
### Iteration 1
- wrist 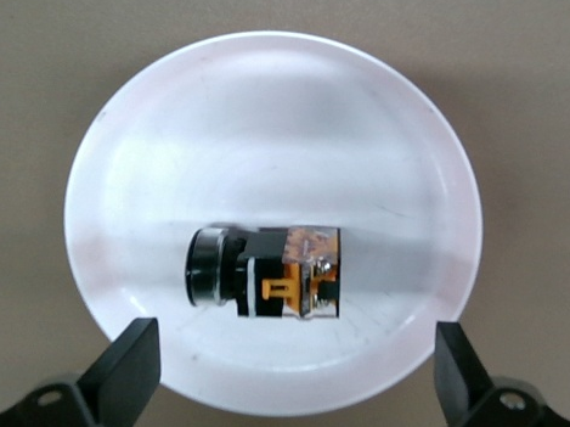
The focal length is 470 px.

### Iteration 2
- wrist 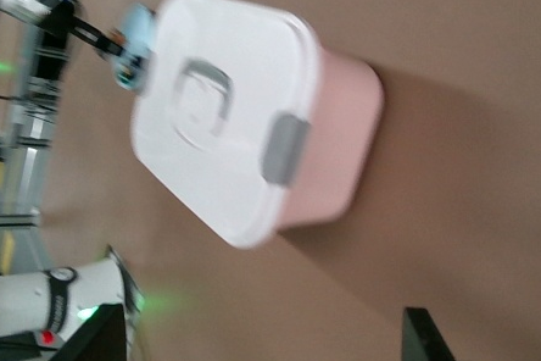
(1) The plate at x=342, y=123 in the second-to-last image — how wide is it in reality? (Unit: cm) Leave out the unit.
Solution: 18.1
